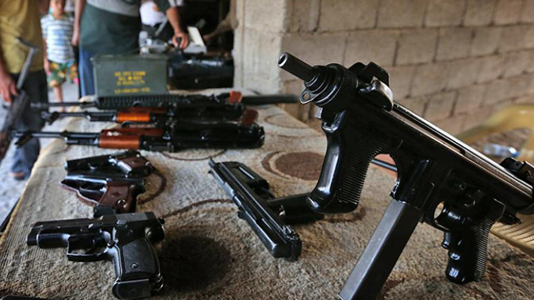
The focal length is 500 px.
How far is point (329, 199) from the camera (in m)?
0.686
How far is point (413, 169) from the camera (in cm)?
69.3
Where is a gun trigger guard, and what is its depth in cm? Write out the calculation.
Location: (85, 255)
Opposite edges: (67, 255), (104, 255)
Apparent span = 104 - 67 = 37 px
Actual span ≈ 5.6 cm
Depth = focal length · actual span / apparent span = 500 · 5.6 / 37 = 75.7 cm
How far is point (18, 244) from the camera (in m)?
0.772
